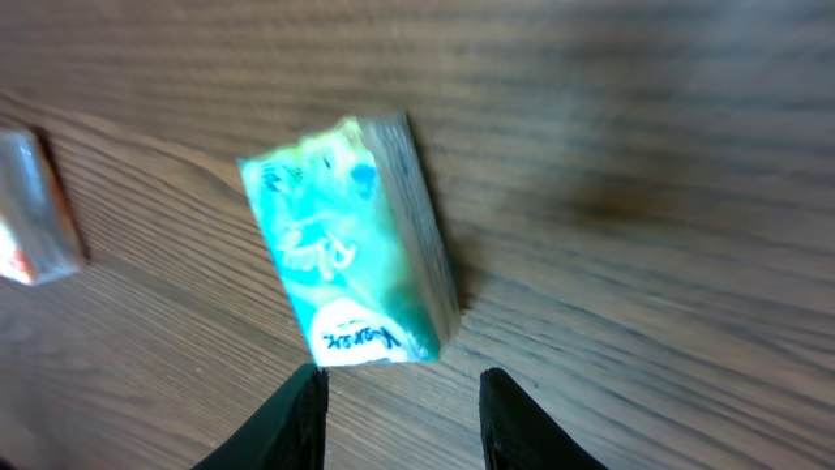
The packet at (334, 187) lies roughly 5.7 centimetres from the fingertips.
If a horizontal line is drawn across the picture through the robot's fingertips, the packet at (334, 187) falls above it.
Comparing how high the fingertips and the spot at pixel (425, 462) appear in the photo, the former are higher.
